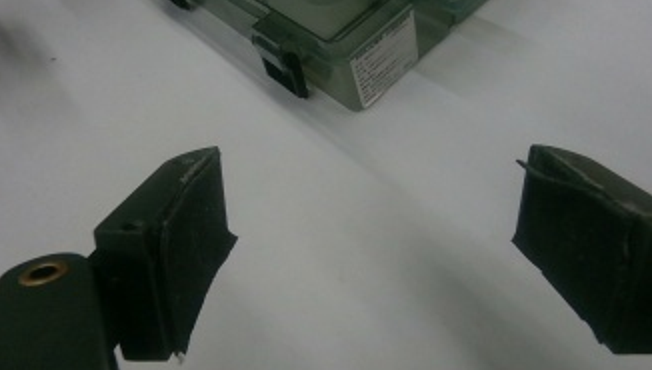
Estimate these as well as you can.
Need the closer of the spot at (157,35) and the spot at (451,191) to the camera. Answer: The spot at (451,191).
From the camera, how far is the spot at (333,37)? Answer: 159 millimetres.
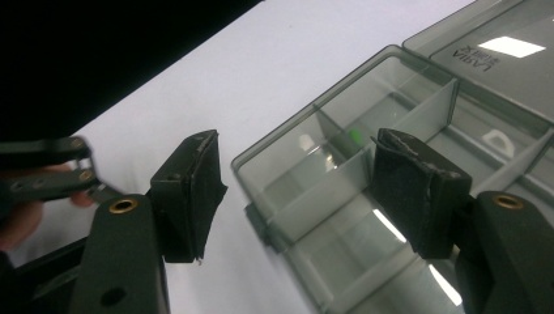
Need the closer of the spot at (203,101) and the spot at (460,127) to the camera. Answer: The spot at (460,127).
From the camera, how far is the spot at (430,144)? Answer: 180 millimetres.
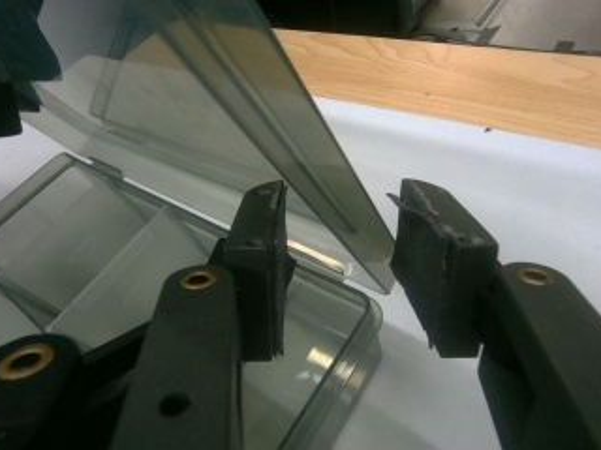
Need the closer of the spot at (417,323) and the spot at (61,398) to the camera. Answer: The spot at (61,398).
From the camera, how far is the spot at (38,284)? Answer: 185 millimetres.
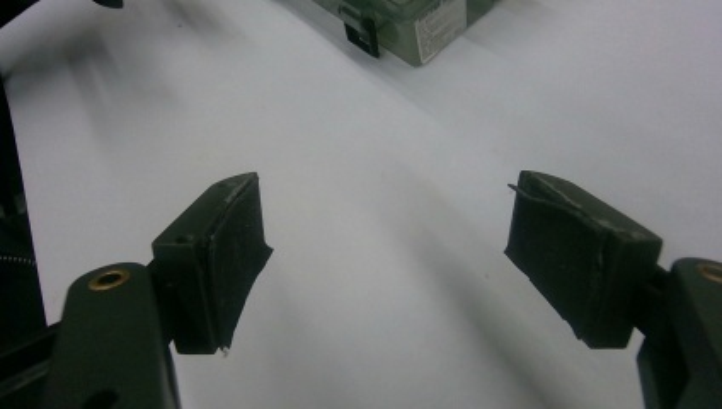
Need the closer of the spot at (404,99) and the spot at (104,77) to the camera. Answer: The spot at (404,99).
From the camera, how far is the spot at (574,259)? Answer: 79 millimetres.
